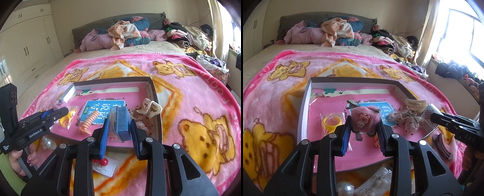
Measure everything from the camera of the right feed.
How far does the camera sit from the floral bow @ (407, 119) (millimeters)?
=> 200 millimeters
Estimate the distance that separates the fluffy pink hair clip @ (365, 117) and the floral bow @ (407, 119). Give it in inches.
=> 5.9 inches
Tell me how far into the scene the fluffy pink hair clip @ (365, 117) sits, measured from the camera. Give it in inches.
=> 3.8 inches
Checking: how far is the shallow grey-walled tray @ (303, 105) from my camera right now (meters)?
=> 0.151 meters
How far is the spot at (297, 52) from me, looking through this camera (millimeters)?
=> 469 millimeters
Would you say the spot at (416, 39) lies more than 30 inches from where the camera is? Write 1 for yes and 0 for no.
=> 1
